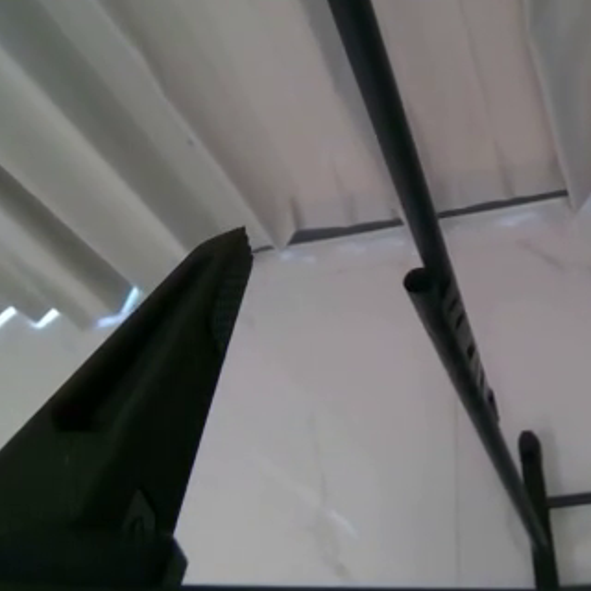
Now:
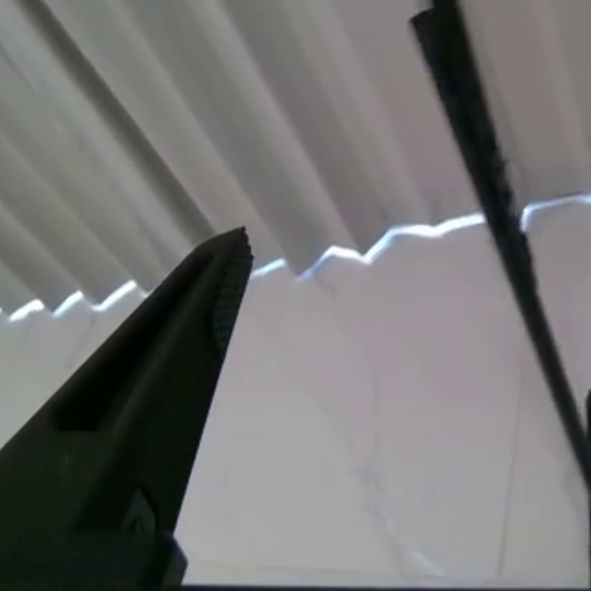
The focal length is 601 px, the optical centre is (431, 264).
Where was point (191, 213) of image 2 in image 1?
[78, 241]
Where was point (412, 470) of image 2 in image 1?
[364, 517]
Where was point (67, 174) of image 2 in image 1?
out of view
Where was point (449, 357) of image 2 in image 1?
[384, 395]
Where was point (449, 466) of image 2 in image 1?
[399, 511]
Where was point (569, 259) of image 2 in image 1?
[487, 285]
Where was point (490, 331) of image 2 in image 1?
[420, 366]
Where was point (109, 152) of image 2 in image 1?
out of view
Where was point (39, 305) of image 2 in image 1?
out of view
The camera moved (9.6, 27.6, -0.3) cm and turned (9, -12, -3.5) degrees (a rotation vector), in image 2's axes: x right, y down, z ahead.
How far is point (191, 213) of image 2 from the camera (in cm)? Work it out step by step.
Same point in image 1: (78, 241)
Lens distortion: small
Without the rotation = (78, 241) rotated by (-9, 12, 3.5) degrees = (229, 318)
Disparity in y = 318 − 213 = 105 px
Pixels from centre = 318 − 264 = 54 px
Depth = (focal length × move down − pixels from centre × move ahead) ÷ disparity = (601 × 27.6 − 54 × (-0.3)) ÷ 105 = (16587.6 − (-16.2)) ÷ 105 = 16603.8 ÷ 105 = 158.1 cm
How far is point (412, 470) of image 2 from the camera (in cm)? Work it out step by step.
Same point in image 1: (364, 517)
Lens distortion: small
Without the rotation = (364, 517) rotated by (-9, 12, 3.5) degrees = (471, 635)
Disparity in y = 635 − 470 = 165 px
Pixels from centre = 635 − 264 = 371 px
Depth = (focal length × move down − pixels from centre × move ahead) ÷ disparity = (601 × 27.6 − 371 × (-0.3)) ÷ 165 = (16587.6 − (-111.3)) ÷ 165 = 16698.9 ÷ 165 = 101.2 cm
